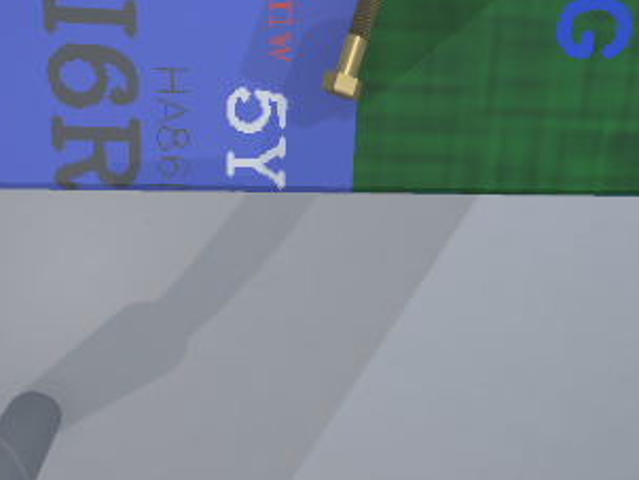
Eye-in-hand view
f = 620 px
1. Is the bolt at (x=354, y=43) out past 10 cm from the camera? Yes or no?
Yes.
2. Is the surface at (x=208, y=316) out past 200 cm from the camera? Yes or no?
No.
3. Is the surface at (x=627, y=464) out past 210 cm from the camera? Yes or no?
No.
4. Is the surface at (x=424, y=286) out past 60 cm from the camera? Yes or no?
Yes.
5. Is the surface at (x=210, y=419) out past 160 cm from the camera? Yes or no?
No.
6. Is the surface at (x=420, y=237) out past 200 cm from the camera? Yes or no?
No.
